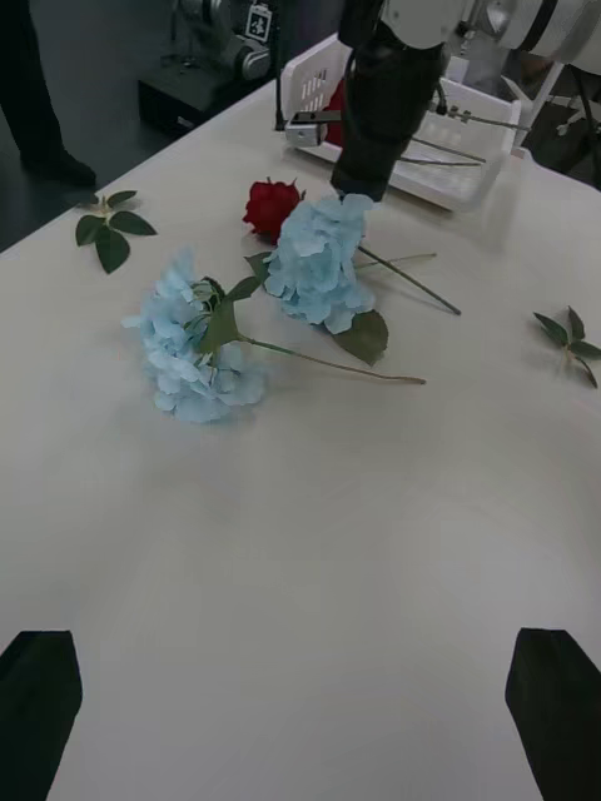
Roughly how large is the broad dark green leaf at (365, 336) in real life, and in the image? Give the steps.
Real size ≈ 5.2 cm
Edge pixels: (353, 322), (381, 354)
Apparent size = √((381 − 353)² + (354 − 322)²) = 43 px
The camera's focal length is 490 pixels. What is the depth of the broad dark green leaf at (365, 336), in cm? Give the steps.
Depth = focal length × real size ÷ apparent size = 490 × 5.2 ÷ 43 = 59.3 cm
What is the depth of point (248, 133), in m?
0.839
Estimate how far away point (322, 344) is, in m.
0.559
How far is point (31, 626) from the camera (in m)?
0.335
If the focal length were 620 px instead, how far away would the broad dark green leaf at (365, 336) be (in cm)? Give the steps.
Depth = focal length × real size ÷ apparent size = 620 × 5.2 ÷ 43 = 75.0 cm
